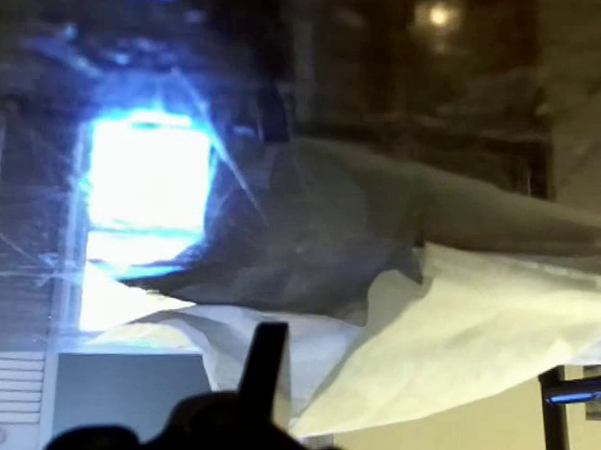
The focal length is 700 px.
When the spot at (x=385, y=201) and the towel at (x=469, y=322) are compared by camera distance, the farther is the towel at (x=469, y=322).
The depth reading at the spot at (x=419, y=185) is 13 cm.
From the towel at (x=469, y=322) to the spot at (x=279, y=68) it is 11 cm.
